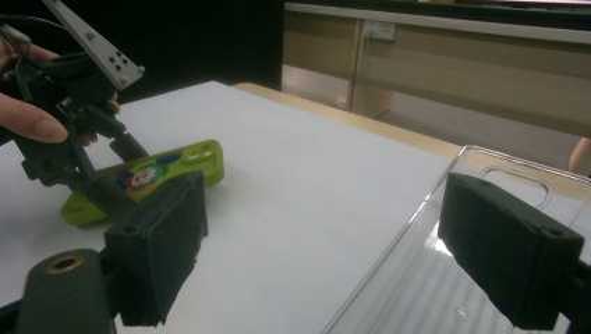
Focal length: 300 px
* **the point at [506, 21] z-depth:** 35.1 in.
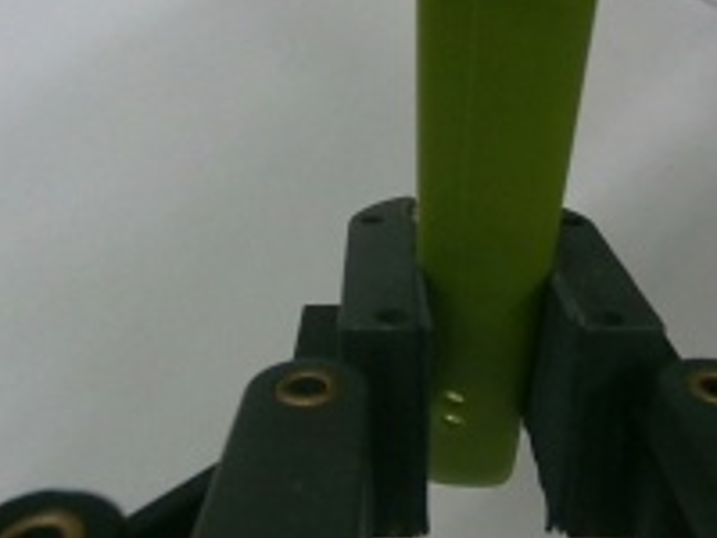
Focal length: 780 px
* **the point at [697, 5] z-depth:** 10.1 in.
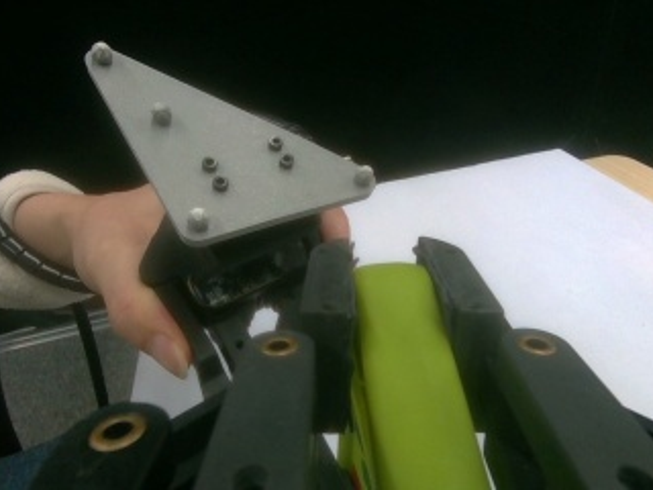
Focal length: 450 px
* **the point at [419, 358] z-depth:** 3.1 in.
